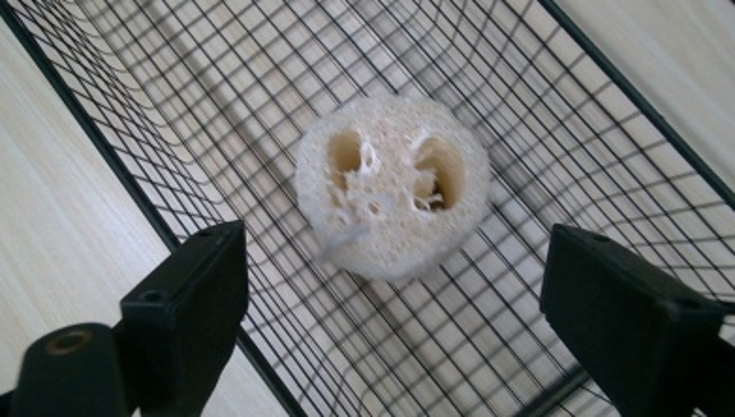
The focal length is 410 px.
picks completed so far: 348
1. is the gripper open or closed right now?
The gripper is open.
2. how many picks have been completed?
348 picks have been completed so far.
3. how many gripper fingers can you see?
Two gripper fingers are visible.
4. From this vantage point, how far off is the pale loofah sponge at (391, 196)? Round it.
It's 12 cm away.
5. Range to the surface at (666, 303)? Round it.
Roughly 7 cm.
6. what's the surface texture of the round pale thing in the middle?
Porous and fibrous
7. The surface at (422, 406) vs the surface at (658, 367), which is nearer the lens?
It looks like the surface at (658, 367) is nearer.
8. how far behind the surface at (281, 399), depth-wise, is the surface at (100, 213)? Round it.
Roughly 9 cm farther from the camera.
